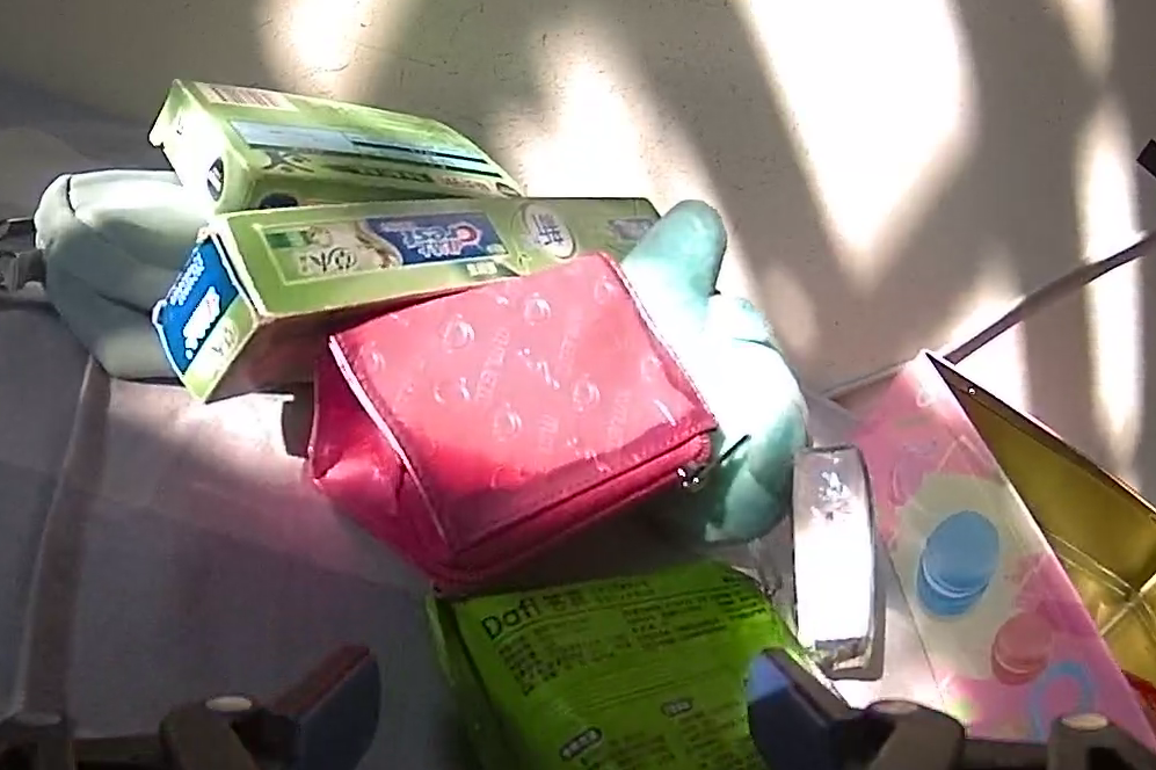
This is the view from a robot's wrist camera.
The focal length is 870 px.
What's the minimum gripper opening that fits around the pink zip pouch at [489, 421]?
a) 5.4 inches b) 11.1 inches c) 23.1 inches d) 2.6 inches
d
Can u tell how long the pink zip pouch at [489, 421] is
a) 2.0 inches b) 3.8 inches
b
Compute the depth of the green Dofi packet at [598, 698] in camera coordinates.
a) 7.1 inches b) 4.4 inches
a
what depth is the pink zip pouch at [489, 421] at
a) 11.6 inches b) 7.9 inches
b
Can you measure the green Dofi packet at [598, 698] to the pink zip pouch at [489, 421]?
a) 1.3 inches b) 1.9 inches c) 0.9 inches d) 2.7 inches
d
